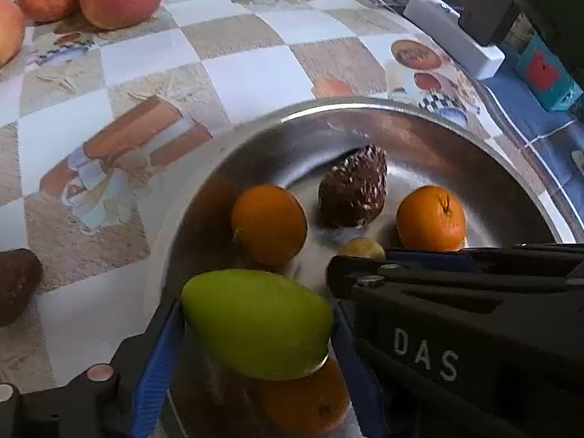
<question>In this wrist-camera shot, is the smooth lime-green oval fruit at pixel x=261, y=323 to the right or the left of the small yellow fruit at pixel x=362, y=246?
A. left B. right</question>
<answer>A</answer>
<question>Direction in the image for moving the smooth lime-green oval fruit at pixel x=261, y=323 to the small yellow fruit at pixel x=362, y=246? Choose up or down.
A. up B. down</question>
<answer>A</answer>
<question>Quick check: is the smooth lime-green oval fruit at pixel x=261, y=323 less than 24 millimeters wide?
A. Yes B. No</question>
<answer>B</answer>
